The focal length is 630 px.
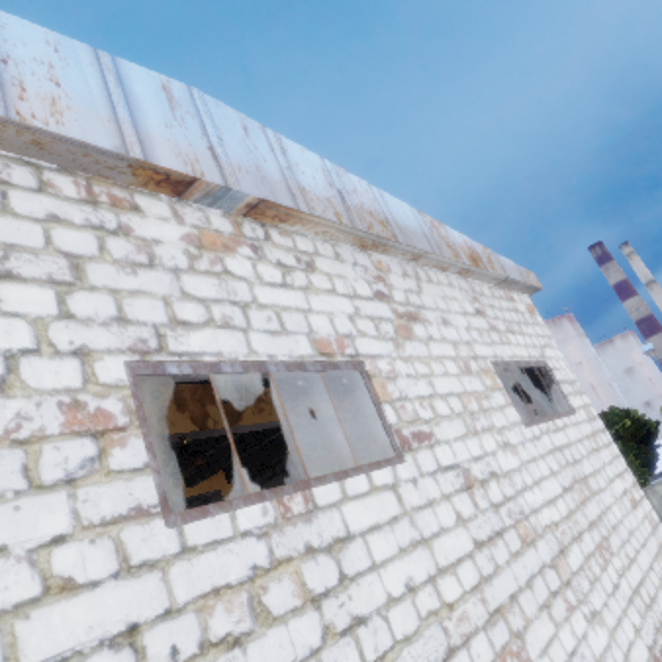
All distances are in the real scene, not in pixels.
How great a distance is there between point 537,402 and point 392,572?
338 inches

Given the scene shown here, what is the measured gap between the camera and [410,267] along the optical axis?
8807 millimetres

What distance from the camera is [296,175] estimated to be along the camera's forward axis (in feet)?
22.0

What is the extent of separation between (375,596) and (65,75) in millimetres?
4454

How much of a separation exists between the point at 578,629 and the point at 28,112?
284 inches

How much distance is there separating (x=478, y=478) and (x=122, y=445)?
14.6 ft

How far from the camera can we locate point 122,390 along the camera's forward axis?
3.97 meters

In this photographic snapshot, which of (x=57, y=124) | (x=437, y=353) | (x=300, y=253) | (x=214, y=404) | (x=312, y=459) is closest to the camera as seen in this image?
(x=57, y=124)

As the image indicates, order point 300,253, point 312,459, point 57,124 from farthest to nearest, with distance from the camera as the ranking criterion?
point 312,459 → point 300,253 → point 57,124

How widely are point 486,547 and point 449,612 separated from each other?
116cm

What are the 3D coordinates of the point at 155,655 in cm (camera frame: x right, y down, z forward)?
(-86, 156, 340)

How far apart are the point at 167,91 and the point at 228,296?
6.63 feet

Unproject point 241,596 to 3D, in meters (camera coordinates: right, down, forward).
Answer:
(-0.52, 1.51, 3.96)

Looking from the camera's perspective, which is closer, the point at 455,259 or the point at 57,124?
the point at 57,124

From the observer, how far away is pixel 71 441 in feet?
11.7

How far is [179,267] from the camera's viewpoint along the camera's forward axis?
4.93 meters

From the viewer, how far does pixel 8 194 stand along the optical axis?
3.97m

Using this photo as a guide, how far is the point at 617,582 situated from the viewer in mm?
8718

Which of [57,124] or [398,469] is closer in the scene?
[57,124]

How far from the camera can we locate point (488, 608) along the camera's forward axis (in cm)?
598

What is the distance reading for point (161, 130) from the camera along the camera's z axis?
5.11m

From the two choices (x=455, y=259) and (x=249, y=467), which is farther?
(x=249, y=467)

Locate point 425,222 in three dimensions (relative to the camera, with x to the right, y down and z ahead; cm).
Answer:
(146, -171, 943)
